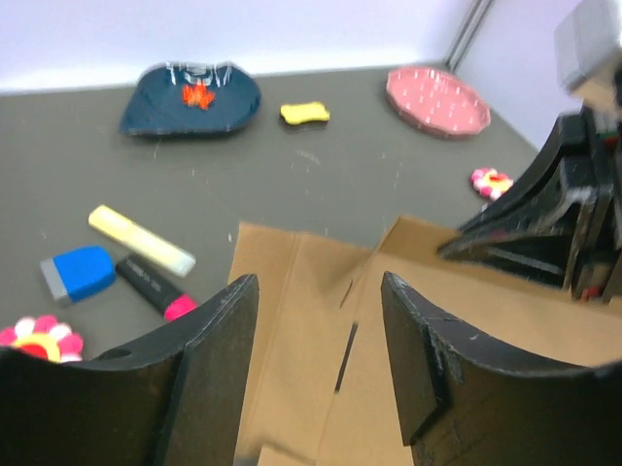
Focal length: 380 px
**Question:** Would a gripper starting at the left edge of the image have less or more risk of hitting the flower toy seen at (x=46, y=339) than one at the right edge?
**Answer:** more

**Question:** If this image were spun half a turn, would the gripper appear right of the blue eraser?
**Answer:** no

